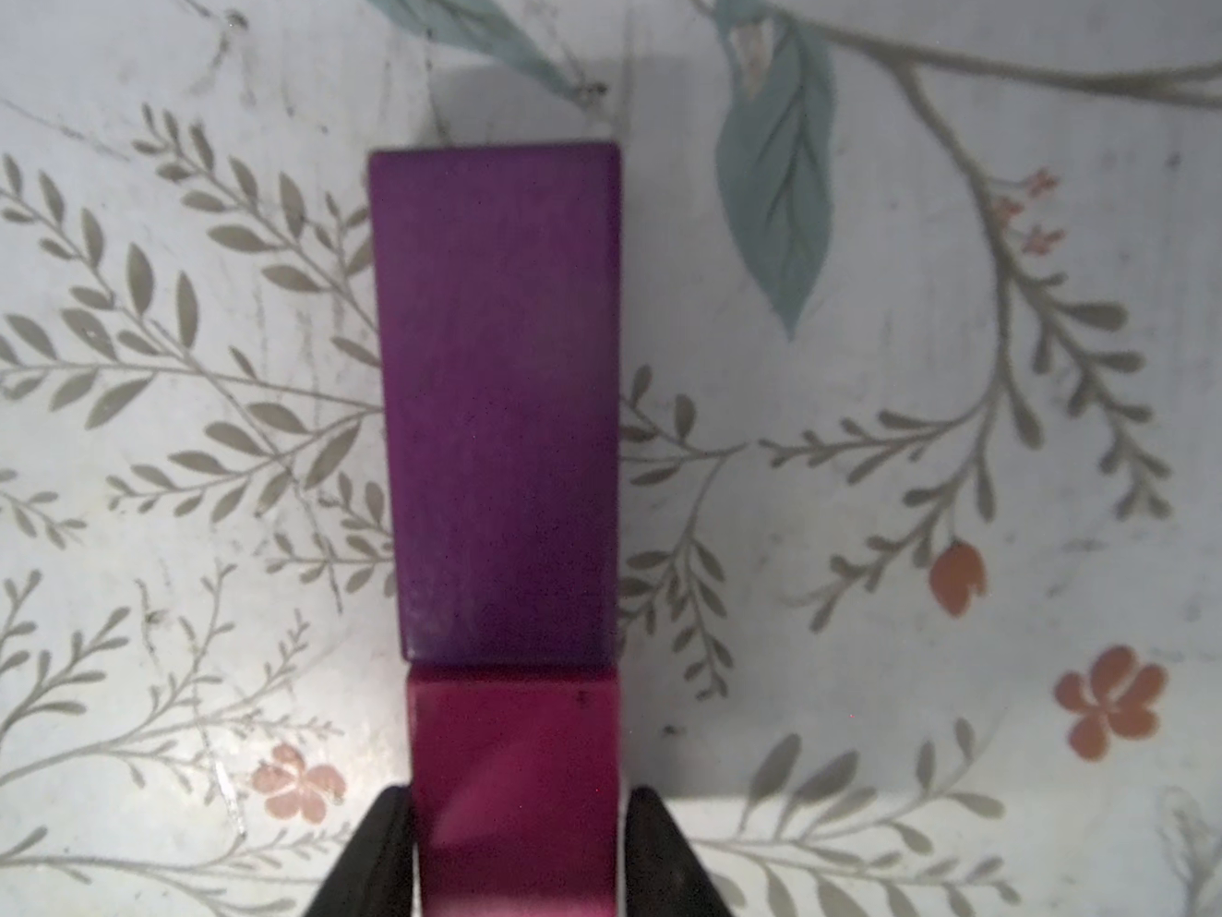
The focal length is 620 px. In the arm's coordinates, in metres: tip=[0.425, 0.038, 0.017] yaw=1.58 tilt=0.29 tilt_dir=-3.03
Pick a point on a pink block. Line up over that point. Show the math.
Pink block: at (517, 742)
Where the gripper would land: (528, 825)
Gap right in the picture: about -0.002 m
Gap up in the picture: about 0.019 m
Picture right, in the arm's axes = (cos(yaw), sin(yaw)) = (cos(1.58), sin(1.58)) = (-0.009, 1.000)
Picture up, in the arm's axes = (-sin(yaw), cos(yaw)) = (-1.000, -0.009)
Move = gap right * picture right + gap up * picture up = -0.002 * (-0.009, 1.000) + 0.019 * (-1.000, -0.009) = (-0.019, -0.002) m
New position = tip + move = (0.425, 0.038) + (-0.019, -0.002) = (0.406, 0.036) m
Distance to move = sqrt((-0.019)^2 + (-0.002)^2) = 0.019 m
Lined up to begin with (within 0.02 m)? 0.019 < 0.02, so yes
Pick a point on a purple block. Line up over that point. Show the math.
Purple block: at (498, 409)
Where the gripper would land: (528, 825)
Gap right in the picture: about -0.004 m
Gap up in the picture: about 0.060 m
Picture right, in the arm's axes = (cos(yaw), sin(yaw)) = (cos(1.58), sin(1.58)) = (-0.009, 1.000)
Picture up, in the arm's axes = (-sin(yaw), cos(yaw)) = (-1.000, -0.009)
Move = gap right * picture right + gap up * picture up = -0.004 * (-0.009, 1.000) + 0.060 * (-1.000, -0.009) = (-0.060, -0.005) m
New position = tip + move = (0.425, 0.038) + (-0.060, -0.005) = (0.365, 0.033) m
Distance to move = sqrt((-0.060)^2 + (-0.005)^2) = 0.060 m
Lined up to begin with (within 0.02 m)? 0.060 >= 0.02, so no
